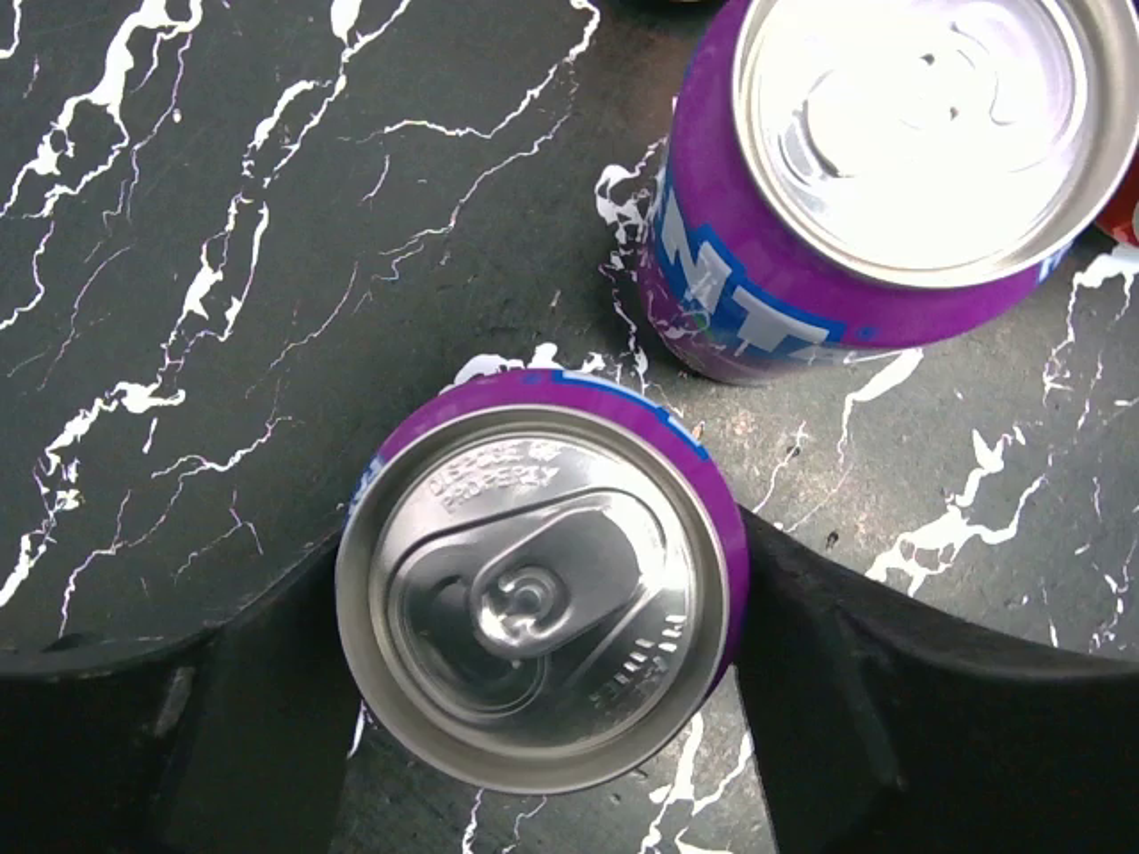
depth of the purple can at <543, 555> (cm): 10.0
the purple can at <543, 555> grip opening (cm): 6.2
